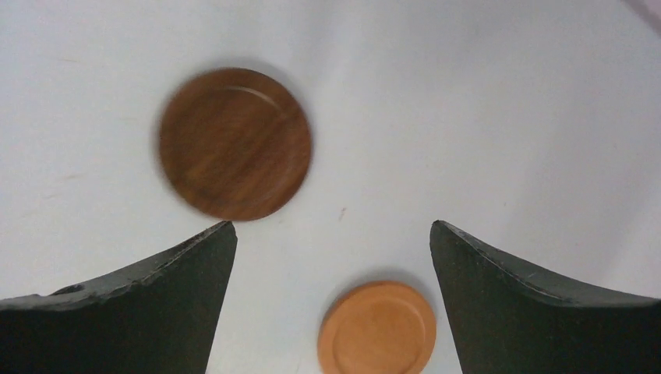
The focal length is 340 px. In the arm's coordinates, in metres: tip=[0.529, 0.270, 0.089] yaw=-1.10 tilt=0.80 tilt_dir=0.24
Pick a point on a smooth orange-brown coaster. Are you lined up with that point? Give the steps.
Smooth orange-brown coaster: at (235, 146)
Spot straight below the gripper: (308, 203)
Error right in the image ≈ -0.044 m
Error up in the image ≈ 0.037 m
Image right, in the arm's axes = (cos(yaw), sin(yaw)) = (cos(-1.10), sin(-1.10)) = (0.454, -0.891)
Image up, in the arm's axes = (-sin(yaw), cos(yaw)) = (0.891, 0.454)
Move = error right × image right + error up × image up = -0.044 × (0.454, -0.891) + 0.037 × (0.891, 0.454) = (0.013, 0.056) m
Target = tip + move = (0.529, 0.270) + (0.013, 0.056) = (0.542, 0.326) m
Distance to move = √(0.013² + 0.056²) = 0.057 m
Lined up (within 0.02 m)? 0.057 ≥ 0.02, so no
